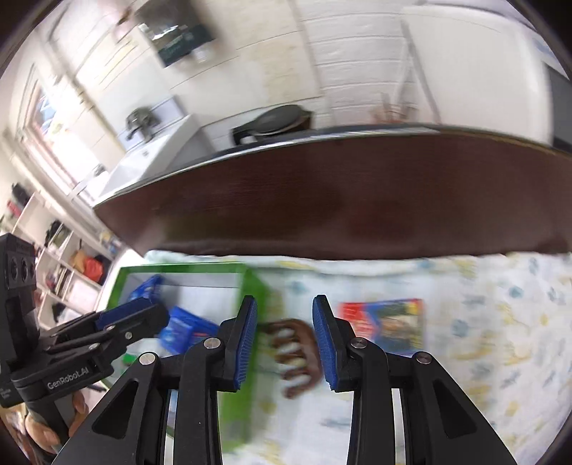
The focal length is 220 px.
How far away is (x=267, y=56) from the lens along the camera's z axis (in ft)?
1.469

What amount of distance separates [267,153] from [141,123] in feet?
2.524

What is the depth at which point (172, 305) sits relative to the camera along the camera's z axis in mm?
311

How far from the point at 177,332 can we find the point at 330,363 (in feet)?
0.684

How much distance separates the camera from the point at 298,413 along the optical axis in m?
0.180

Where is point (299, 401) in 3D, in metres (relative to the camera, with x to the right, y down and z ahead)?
(0.015, 0.163, 0.188)

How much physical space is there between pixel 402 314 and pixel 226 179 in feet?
0.681

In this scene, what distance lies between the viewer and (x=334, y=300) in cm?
23.8

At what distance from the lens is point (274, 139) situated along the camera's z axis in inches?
5.72

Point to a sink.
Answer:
(150, 154)

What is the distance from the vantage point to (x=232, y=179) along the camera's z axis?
177mm

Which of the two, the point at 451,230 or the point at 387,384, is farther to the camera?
the point at 451,230

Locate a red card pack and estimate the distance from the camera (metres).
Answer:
(384, 326), 0.188 metres

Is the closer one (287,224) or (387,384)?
(387,384)

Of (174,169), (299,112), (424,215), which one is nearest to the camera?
(424,215)

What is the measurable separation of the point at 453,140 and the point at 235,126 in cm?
72.1

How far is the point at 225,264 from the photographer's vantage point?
23.4 cm

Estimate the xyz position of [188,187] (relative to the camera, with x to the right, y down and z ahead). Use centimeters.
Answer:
(-9.4, -5.6, 19.6)

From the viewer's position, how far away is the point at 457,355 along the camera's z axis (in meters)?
0.154
